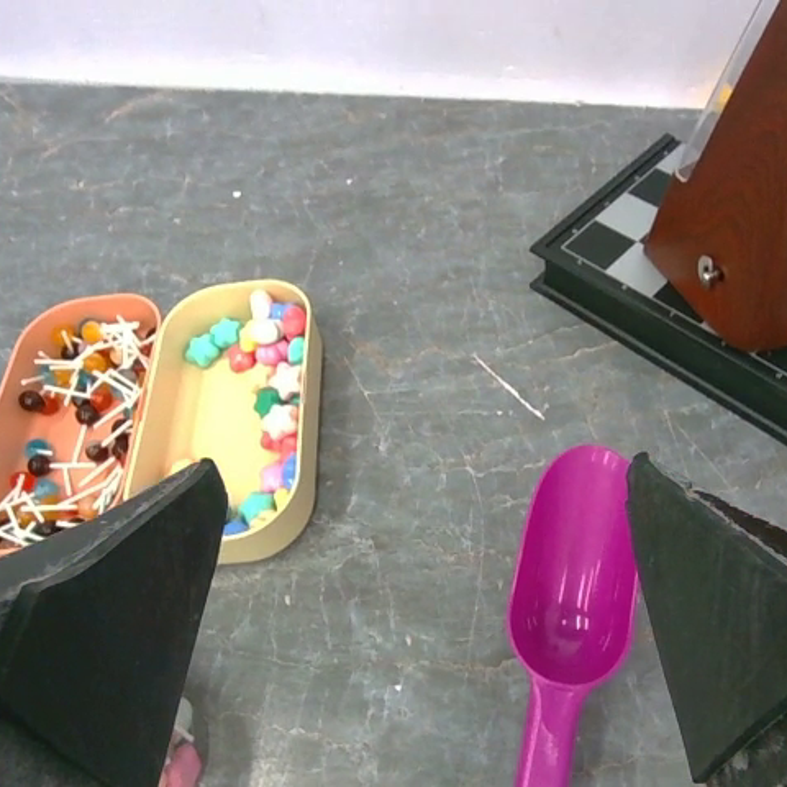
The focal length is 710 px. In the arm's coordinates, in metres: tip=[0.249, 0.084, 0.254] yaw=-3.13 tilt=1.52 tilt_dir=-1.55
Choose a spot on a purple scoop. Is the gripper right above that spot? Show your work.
Purple scoop: at (571, 605)
Where the gripper would land: (486, 722)
Gap right in the picture ~ 0.046 m
Gap up in the picture ~ 0.049 m
Picture right, in the arm's axes = (cos(yaw), sin(yaw)) = (cos(-3.13), sin(-3.13)) = (-1.000, -0.012)
Picture up, in the arm's axes = (-sin(yaw), cos(yaw)) = (0.012, -1.000)
Move = gap right * picture right + gap up * picture up = 0.046 * (-1.000, -0.012) + 0.049 * (0.012, -1.000) = (-0.045, -0.050) m
Goal = tip + move = (0.249, 0.084) + (-0.045, -0.050) = (0.204, 0.034) m
Distance to move = sqrt((-0.045)**2 + (-0.050)**2) = 0.067 m
Lined up (within 0.02 m)? 0.067 >= 0.02, so no
